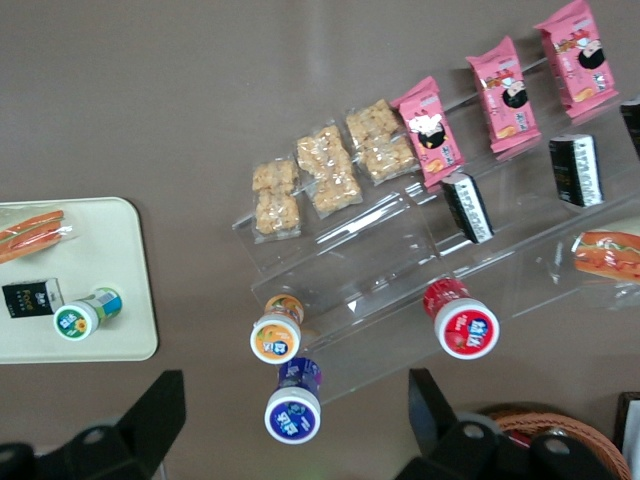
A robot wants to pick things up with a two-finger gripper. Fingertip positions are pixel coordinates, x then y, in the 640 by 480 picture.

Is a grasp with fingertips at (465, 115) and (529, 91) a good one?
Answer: Yes

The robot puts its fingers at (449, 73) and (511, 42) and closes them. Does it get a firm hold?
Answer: No

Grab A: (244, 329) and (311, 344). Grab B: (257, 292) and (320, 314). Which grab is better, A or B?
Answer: A

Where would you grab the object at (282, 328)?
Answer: [[248, 319], [308, 341]]

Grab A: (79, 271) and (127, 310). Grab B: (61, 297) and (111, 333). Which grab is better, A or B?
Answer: B

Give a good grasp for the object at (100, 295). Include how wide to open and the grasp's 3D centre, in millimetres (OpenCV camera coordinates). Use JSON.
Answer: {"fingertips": [[71, 294], [101, 335]], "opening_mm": 73, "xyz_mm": [-345, 108, 553]}

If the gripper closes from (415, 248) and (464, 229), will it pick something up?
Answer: No

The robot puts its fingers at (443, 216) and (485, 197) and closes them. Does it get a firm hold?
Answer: Yes

